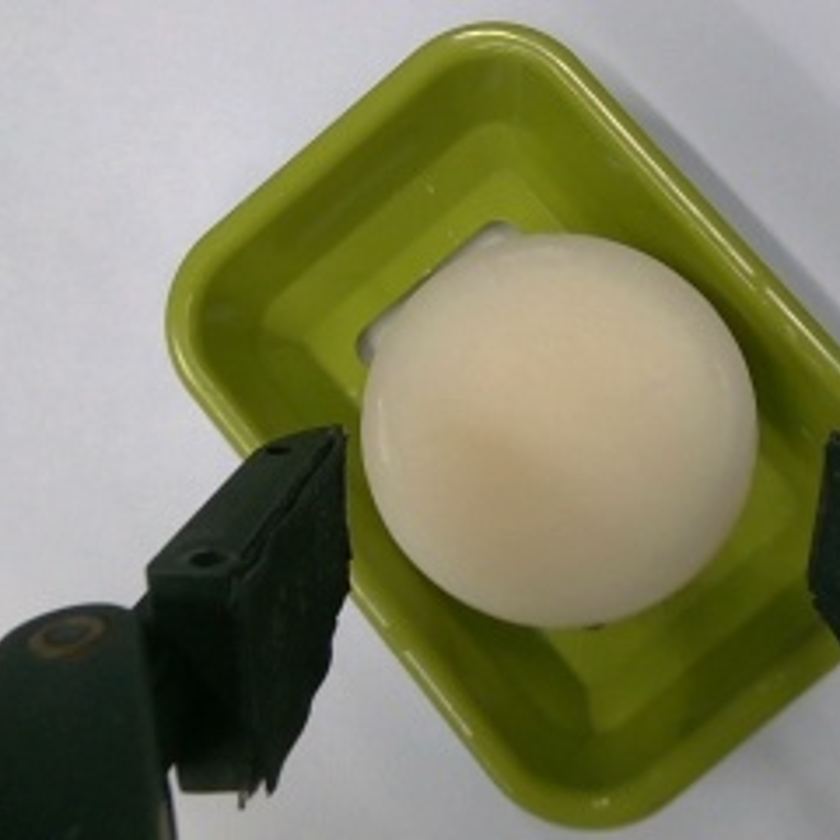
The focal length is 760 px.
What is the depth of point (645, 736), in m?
0.132
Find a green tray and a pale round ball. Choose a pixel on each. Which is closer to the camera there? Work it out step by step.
Green tray: at (292, 264), depth: about 14.8 cm
Pale round ball: at (558, 453), depth: about 11.4 cm
Compare the depths: 11.4 < 14.8
Answer: pale round ball
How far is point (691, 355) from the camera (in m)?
0.115
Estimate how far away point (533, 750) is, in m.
0.133
